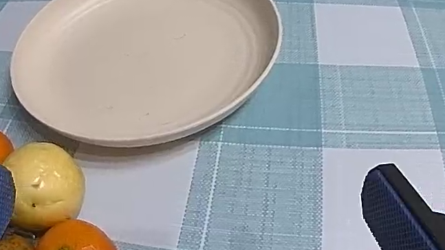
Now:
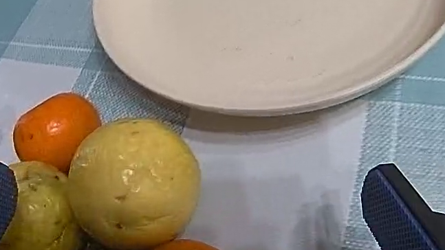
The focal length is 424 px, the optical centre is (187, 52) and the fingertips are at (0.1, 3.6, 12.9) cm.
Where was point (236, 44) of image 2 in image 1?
[111, 102]
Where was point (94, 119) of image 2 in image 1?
[10, 147]
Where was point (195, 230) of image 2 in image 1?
[82, 216]
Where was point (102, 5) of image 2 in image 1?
[17, 70]
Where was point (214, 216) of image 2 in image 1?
[93, 211]
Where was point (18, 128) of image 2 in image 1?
out of view
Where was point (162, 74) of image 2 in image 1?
[60, 118]
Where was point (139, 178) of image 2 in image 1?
[47, 175]
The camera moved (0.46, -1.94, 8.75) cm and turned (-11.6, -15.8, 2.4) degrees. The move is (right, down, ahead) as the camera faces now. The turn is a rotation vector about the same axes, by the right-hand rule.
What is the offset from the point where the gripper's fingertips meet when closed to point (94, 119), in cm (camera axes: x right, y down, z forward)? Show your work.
Match in image 1: (10, 147)
Lens distortion: too large to triangulate
Depth by eye ≈ 18.7 cm
Right of the camera ≈ -4.2 cm
Down from the camera ≈ 3.1 cm
Offset = (right, down, depth) - fingertips = (-4.2, 3.1, 18.7) - (0.1, 3.6, 12.9) = (-4.3, -0.5, 5.8) cm
If I closed now, would that point be between the fingertips? no
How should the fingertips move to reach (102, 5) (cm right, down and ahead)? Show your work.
Match in image 1: (17, 70)
Lens distortion: too large to triangulate
Depth by eye ≈ 22.6 cm
Right of the camera = (x - centre x) * depth / focal length = (102 - 187) * 22.6 / 424 = -4.5 cm
Down from the camera = (y - centre y) * depth / focal length = (5 - 52) * 22.6 / 424 = -2.5 cm
Offset = (right, down, depth) - fingertips = (-4.5, -2.5, 22.6) - (0.1, 3.6, 12.9) = (-4.6, -6.1, 9.7) cm
If I closed now, would that point be between the fingertips? no
